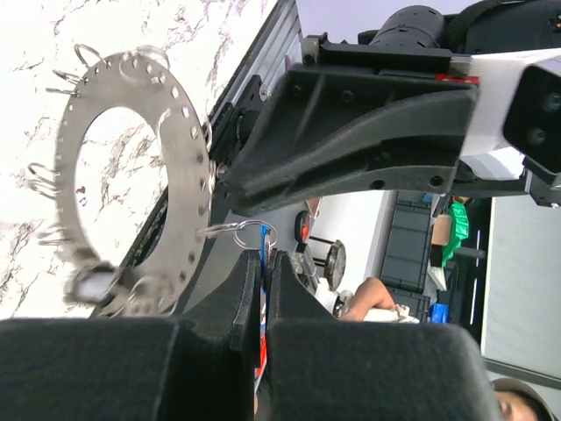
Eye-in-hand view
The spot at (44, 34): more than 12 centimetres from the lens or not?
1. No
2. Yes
2
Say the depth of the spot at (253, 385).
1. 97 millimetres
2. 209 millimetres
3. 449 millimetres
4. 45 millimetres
1
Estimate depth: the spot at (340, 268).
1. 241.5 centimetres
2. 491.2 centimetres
1
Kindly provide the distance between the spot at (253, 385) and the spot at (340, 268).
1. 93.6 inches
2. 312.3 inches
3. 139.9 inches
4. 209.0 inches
1
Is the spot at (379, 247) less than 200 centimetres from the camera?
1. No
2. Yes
1
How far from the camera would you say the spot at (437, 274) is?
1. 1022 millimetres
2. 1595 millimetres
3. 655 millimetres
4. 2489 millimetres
4
